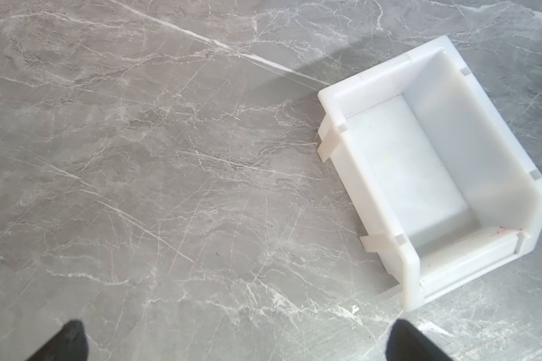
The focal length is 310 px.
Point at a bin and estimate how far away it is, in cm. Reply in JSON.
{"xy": [446, 113], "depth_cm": 28.7}
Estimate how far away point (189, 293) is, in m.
0.299
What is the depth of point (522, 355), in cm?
26.7
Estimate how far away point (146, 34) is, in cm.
37.6
